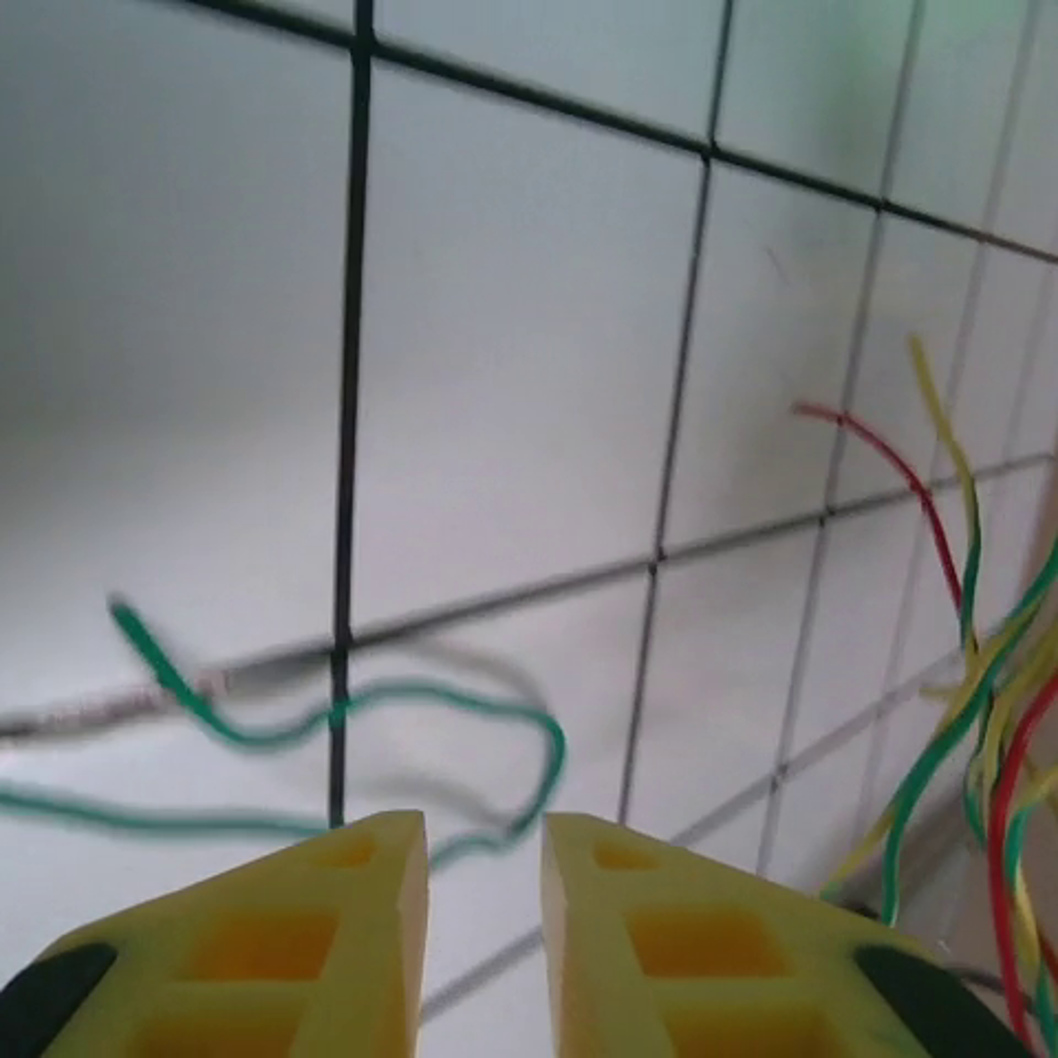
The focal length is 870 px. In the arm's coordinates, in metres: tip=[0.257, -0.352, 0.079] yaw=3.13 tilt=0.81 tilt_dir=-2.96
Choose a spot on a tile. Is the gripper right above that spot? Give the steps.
Tile: pixel (527, 232)
Going straight down, the gripper lands at: (181, 658)
Gap right in the picture ~ 0.077 m
Gap up in the picture ~ 0.064 m
Picture right, in the arm's axes = (cos(yaw), sin(yaw)) = (cos(3.13), sin(3.13)) = (-1.000, 0.012)
Picture up, in the arm's axes = (-sin(yaw), cos(yaw)) = (-0.012, -1.000)
Move = gap right * picture right + gap up * picture up = 0.077 * (-1.000, 0.012) + 0.064 * (-0.012, -1.000) = (-0.078, -0.063) m
Target = tip + move = (0.257, -0.352) + (-0.078, -0.063) = (0.179, -0.415) m
Length of the move = sqrt((-0.078)**2 + (-0.063)**2) = 0.100 m
Lined up (within 0.02 m)? 0.100 >= 0.02, so no
